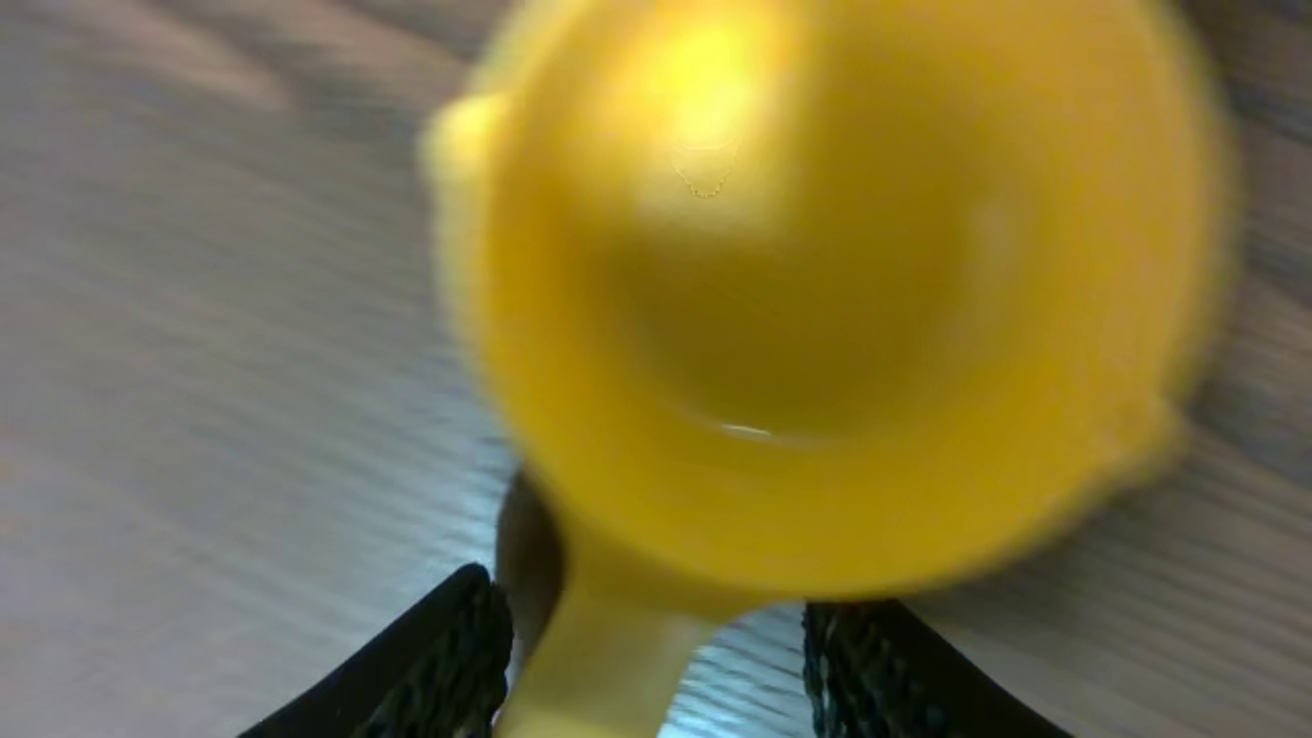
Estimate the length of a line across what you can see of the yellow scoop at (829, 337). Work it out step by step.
Real size ≈ 9.6 cm
Edge pixels: (486, 383), (1218, 286)
Size in pixels = sqrt((1218 - 486)^2 + (383 - 286)^2) = 738 px
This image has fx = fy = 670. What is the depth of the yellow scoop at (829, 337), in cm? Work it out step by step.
Depth = focal length * real size / size in pixels = 670 * 9.6 / 738 = 8.7 cm
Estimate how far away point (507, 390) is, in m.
0.092
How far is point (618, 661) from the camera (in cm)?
9.6
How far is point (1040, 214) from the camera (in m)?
0.081
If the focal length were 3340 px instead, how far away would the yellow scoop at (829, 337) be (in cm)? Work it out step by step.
Depth = focal length * real size / size in pixels = 3340 * 9.6 / 738 = 43.4 cm
